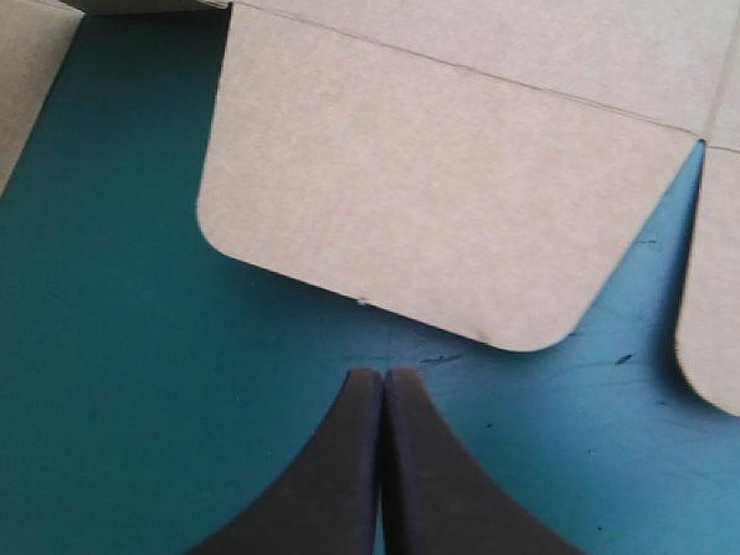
In this picture, how far from the camera is the spot at [481, 411] in cm? Digits only. 21.3
Distance from the spot at [702, 365] to the spot at [142, 88] in cm? Digits only. 24.5
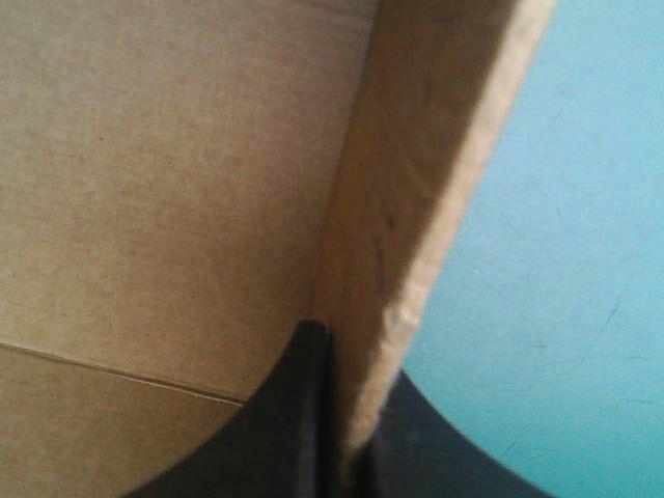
In this picture, how far from the camera is the spot at [574, 459] in cm? Digits only. 25.0
Distance from the spot at [187, 471] to the spot at [574, 459] in cm? Digits only. 24.4
